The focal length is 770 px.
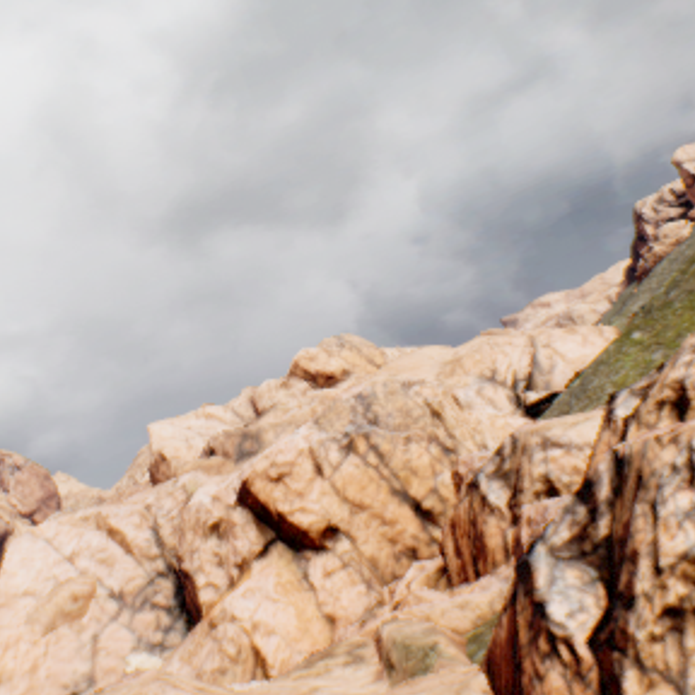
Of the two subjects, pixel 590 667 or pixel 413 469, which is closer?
pixel 590 667

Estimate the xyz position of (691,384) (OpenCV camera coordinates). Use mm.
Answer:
(12401, 952, 31313)

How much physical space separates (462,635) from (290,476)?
1251 inches

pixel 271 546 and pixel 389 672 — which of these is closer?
pixel 389 672

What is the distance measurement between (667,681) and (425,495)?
53.4m

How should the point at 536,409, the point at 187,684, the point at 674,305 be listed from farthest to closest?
the point at 536,409, the point at 674,305, the point at 187,684

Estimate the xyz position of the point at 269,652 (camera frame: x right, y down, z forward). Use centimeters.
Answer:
(-628, 2103, 6043)

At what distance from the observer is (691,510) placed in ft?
55.5

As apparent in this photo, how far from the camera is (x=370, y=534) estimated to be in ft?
221

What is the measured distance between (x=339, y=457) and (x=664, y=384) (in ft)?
130

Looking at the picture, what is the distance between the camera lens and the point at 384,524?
68.1 metres

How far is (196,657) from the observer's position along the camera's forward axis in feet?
203

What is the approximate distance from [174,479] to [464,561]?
1438 inches

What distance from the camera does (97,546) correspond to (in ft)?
249

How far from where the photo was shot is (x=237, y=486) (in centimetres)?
7310

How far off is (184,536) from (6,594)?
17.4 m

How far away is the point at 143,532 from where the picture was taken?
2977 inches

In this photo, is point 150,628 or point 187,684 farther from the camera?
point 150,628

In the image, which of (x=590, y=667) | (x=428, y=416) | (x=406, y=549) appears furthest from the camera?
(x=428, y=416)

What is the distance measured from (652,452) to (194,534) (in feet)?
189

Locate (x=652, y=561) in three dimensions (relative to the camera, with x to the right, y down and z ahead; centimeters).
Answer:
(576, 390, 1715)

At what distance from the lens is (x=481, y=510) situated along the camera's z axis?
50.1 metres

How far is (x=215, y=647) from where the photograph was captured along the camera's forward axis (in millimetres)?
60651
